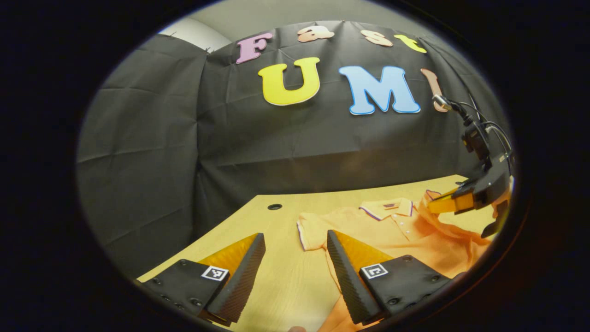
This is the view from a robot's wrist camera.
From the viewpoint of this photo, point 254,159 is 74.8 centimeters away.
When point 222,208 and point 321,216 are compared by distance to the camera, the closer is point 321,216.
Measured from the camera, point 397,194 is 48.8 centimeters away.
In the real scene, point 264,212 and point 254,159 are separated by 35.4 centimeters, point to point.
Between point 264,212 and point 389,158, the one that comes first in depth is point 264,212.
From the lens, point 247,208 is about 55.3 centimeters away.
